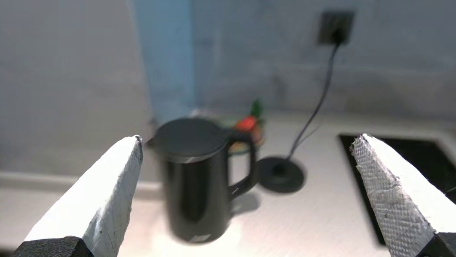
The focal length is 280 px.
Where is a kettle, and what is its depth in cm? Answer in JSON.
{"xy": [197, 181], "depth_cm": 47.5}
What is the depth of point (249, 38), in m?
0.833
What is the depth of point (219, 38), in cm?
84.2
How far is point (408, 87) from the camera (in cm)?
86.7
